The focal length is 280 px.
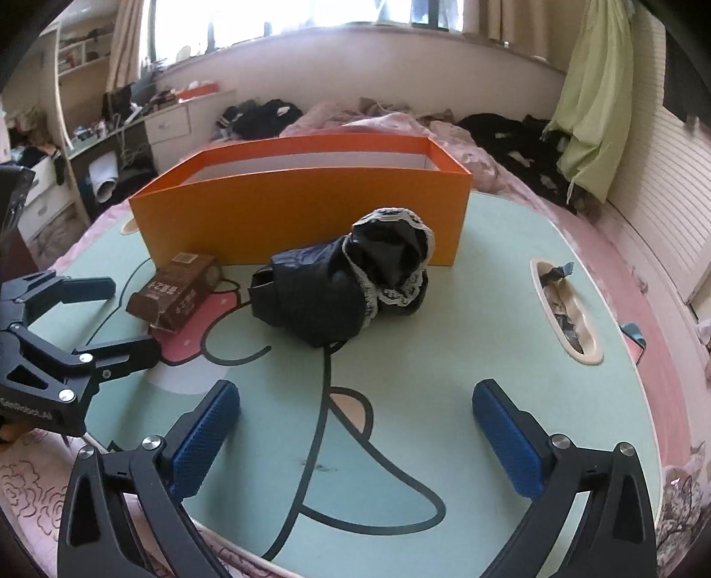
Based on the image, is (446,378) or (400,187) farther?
(400,187)

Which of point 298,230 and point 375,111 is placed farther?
point 375,111

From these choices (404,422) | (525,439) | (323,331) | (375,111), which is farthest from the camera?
(375,111)

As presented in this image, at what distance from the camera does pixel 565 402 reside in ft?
0.34

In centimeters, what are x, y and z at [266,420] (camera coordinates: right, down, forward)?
(-3.8, 5.6, 10.5)

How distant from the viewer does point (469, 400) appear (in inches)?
4.40

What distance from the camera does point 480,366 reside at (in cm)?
12.5

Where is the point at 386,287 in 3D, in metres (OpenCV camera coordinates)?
(0.014, -0.001, 0.128)

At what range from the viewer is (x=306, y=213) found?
0.16m

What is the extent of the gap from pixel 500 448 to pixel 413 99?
144.2cm

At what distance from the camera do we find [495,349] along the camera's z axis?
0.13 meters

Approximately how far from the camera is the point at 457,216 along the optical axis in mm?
157

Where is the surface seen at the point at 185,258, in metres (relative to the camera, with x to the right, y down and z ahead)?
(-0.119, -0.023, 0.168)

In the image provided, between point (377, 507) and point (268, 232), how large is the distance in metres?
0.16

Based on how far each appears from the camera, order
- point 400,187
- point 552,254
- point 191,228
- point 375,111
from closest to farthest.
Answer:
point 400,187, point 191,228, point 552,254, point 375,111

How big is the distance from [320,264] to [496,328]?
0.10m

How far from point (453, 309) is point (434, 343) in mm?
29

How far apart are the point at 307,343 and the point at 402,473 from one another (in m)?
0.08

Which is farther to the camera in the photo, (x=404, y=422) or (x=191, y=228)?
(x=191, y=228)

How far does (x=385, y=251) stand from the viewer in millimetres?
116

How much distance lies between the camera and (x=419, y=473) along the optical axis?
8.8cm

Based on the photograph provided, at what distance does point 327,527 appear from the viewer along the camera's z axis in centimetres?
7.2

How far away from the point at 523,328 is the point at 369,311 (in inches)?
3.78
